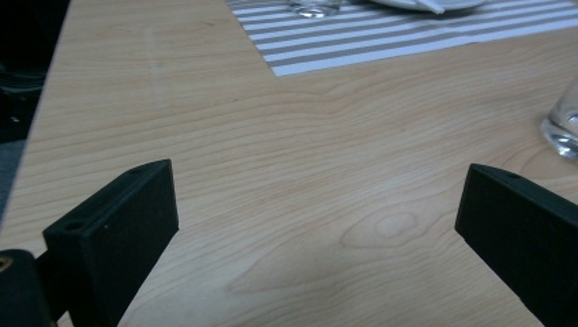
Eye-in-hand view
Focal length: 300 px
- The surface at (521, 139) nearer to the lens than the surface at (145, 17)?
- Yes
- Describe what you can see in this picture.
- An open black gripper is above a light wood-grain table with a grey-and-white striped placemat, part of a white plate and clear glassware near the edges of the view.
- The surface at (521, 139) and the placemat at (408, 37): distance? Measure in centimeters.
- 16.0 cm
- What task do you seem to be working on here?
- I seem to be setting or clearing a table, with my gripper open and empty.
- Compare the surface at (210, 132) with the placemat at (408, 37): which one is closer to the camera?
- The surface at (210, 132)
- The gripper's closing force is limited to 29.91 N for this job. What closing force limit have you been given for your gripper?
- 29.91 N
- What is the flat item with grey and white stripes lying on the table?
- A placemat
